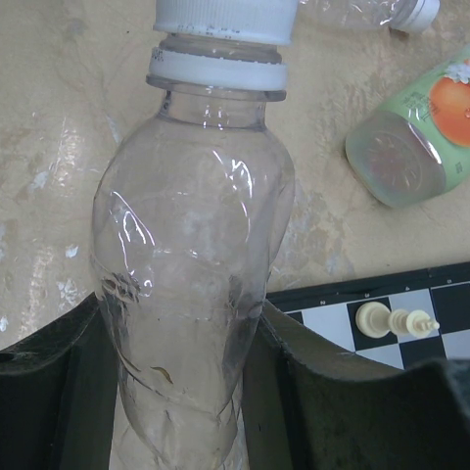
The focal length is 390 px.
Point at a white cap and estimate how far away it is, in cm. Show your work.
Position in the image: (264, 22)
Endpoints: (156, 22), (293, 22)
Size in the image = 293 − 156 = 137 px
Physical size ≈ 2.8 cm
Depth = focal length × physical size ÷ size in the image = 390 × 2.8 ÷ 137 = 8.0 cm
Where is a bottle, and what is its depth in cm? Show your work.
Position in the image: (421, 142)
Endpoints: (409, 86), (469, 173)
Size in the image = √((469 − 409)² + (173 − 86)²) = 106 px
Physical size ≈ 7.1 cm
Depth = focal length × physical size ÷ size in the image = 390 × 7.1 ÷ 106 = 26.1 cm
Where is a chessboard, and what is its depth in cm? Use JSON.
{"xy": [451, 293], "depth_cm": 29.7}
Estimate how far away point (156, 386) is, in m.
0.09
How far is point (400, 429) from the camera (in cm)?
4.0
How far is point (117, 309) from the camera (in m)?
0.09
